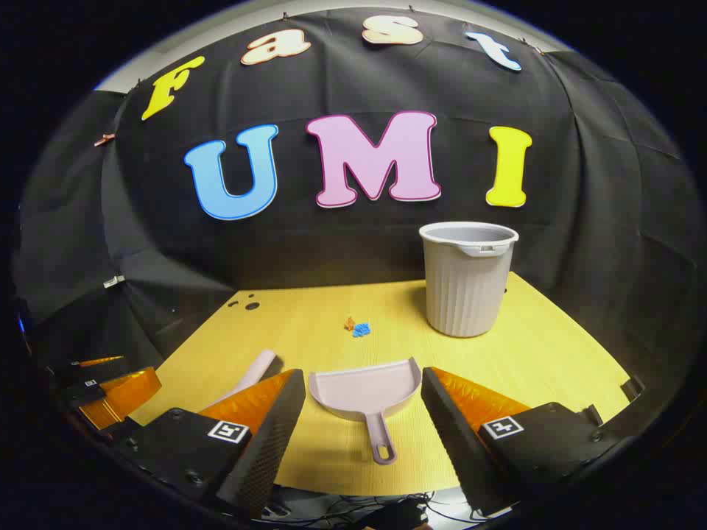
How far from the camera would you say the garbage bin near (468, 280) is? 429 millimeters.
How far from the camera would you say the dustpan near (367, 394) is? 364 millimeters.
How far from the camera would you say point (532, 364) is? 341 millimeters.
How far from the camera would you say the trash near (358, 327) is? 565 millimeters.
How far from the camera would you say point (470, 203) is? 701 millimeters.
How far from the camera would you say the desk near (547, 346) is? 373 millimeters.
